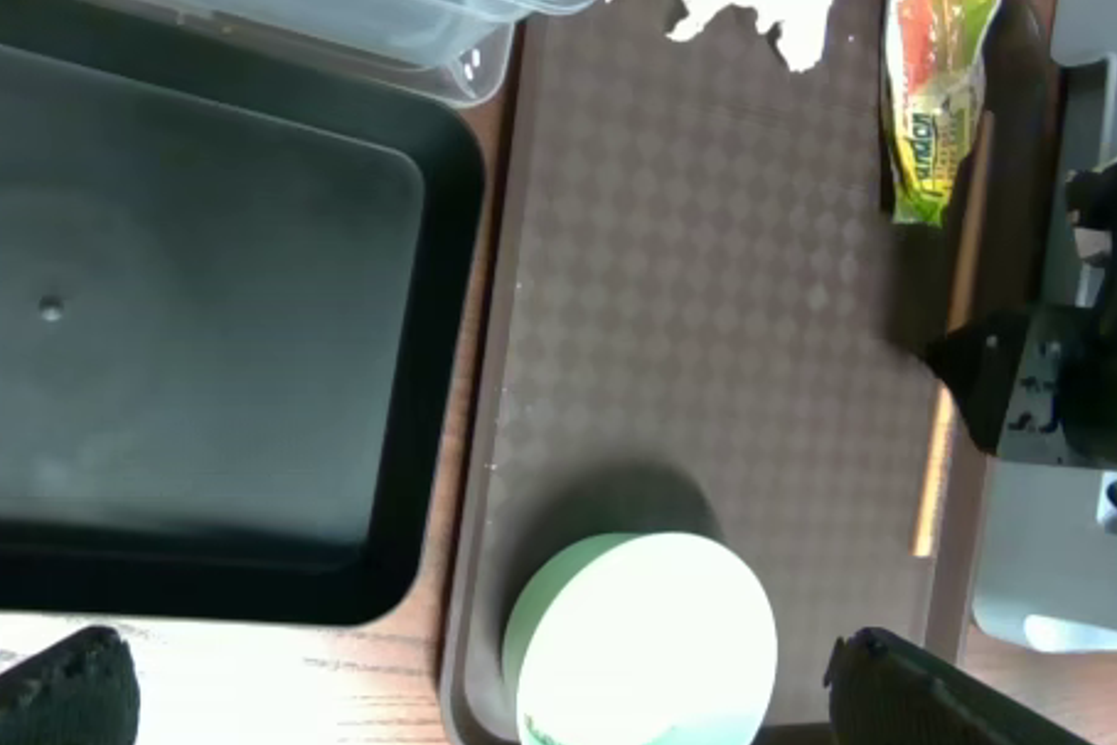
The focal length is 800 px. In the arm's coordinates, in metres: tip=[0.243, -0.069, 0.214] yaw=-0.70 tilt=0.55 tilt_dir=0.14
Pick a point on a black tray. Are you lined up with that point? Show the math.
Black tray: pixel (84, 239)
Going straight down, the gripper lands at: (254, 446)
Gap right in the image ~ -0.055 m
Gap up in the image ~ 0.074 m
Image right, in the arm's axes = (cos(yaw), sin(yaw)) = (cos(-0.70), sin(-0.70)) = (0.765, -0.644)
Image up, in the arm's axes = (-sin(yaw), cos(yaw)) = (0.644, 0.765)
Move = gap right * image right + gap up * image up = -0.055 * (0.765, -0.644) + 0.074 * (0.644, 0.765) = (0.006, 0.092) m
New position = tip + move = (0.243, -0.069) + (0.006, 0.092) = (0.249, 0.023) m
Distance to move = sqrt(0.006**2 + 0.092**2) = 0.092 m
Lined up (within 0.02 m)? 0.092 >= 0.02, so no
